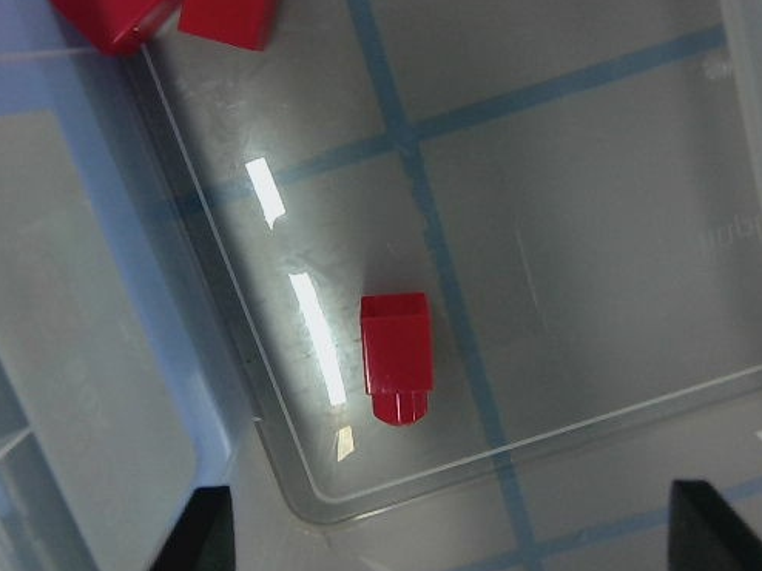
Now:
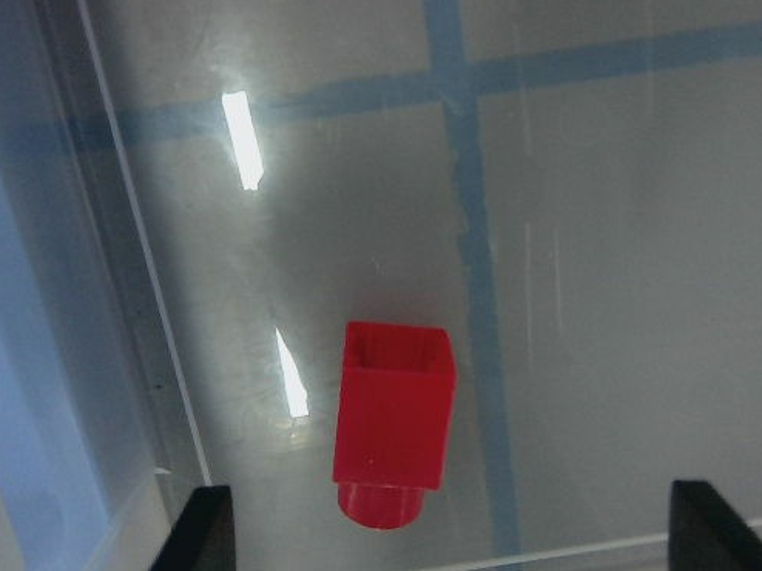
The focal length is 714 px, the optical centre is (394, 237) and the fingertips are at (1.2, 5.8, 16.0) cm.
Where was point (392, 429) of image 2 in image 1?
[398, 353]
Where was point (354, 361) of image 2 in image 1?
[368, 315]
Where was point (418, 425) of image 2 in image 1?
[414, 348]
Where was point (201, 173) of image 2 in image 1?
[257, 217]
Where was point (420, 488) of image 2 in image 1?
[423, 390]
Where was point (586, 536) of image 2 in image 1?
[549, 424]
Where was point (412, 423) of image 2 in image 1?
[410, 347]
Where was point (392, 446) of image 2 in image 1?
[400, 364]
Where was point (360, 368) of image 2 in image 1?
[372, 317]
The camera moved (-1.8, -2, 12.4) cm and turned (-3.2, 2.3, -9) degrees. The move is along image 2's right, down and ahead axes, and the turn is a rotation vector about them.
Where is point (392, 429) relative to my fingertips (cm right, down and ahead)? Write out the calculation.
In image 1: (398, 353)
Lens distortion: small
Without the rotation = (398, 353) rotated by (3.2, -2.3, 9) degrees = (355, 310)
Disparity in y = 310 − 429 = -119 px
Pixels from centre = 310 − 237 = 73 px
Depth = (focal length × move down − pixels from centre × move ahead) ÷ disparity = (714 × (-2) − 73 × 12.4) ÷ (-119) = (-1428 − 905.2) ÷ (-119) = -2333.2 ÷ (-119) = 19.6 cm
Right of the camera = (x − centre x) × depth ÷ focal length = (392 − 394) × 19.6 ÷ 714 = -0.1 cm
Down from the camera = (y − centre y) × depth ÷ focal length = (429 − 237) × 19.6 ÷ 714 = 5.3 cm
Offset = (right, down, depth) − fingertips = (-0.1, 5.3, 19.6) − (1.2, 5.8, 16.0) = (-1.3, -0.5, 3.6) cm
Between the fingers? no
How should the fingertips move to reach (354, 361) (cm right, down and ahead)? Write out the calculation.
In image 1: (368, 315)
Lens distortion: small
Without the rotation = (368, 315) rotated by (3.2, -2.3, 9) degrees = (331, 268)
Disparity in y = 268 − 361 = -93 px
Pixels from centre = 268 − 237 = 31 px
Depth = (focal length × move down − pixels from centre × move ahead) ÷ disparity = (714 × (-2) − 31 × 12.4) ÷ (-93) = (-1428 − 384.4) ÷ (-93) = -1812.4 ÷ (-93) = 19.5 cm
Right of the camera = (x − centre x) × depth ÷ focal length = (354 − 394) × 19.5 ÷ 714 = -1.1 cm
Down from the camera = (y − centre y) × depth ÷ focal length = (361 − 237) × 19.5 ÷ 714 = 3.4 cm
Offset = (right, down, depth) − fingertips = (-1.1, 3.4, 19.5) − (1.2, 5.8, 16.0) = (-2.3, -2.4, 3.5) cm
Between the fingers? no
